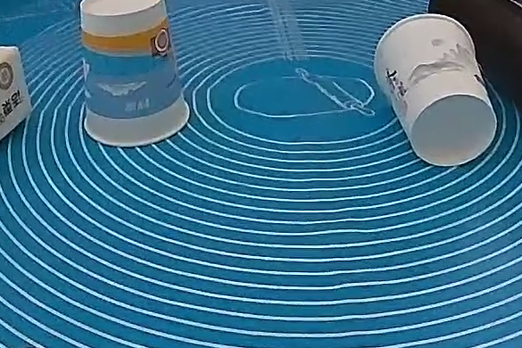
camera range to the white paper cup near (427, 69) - 36 centimetres
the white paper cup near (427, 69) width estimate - 5 centimetres
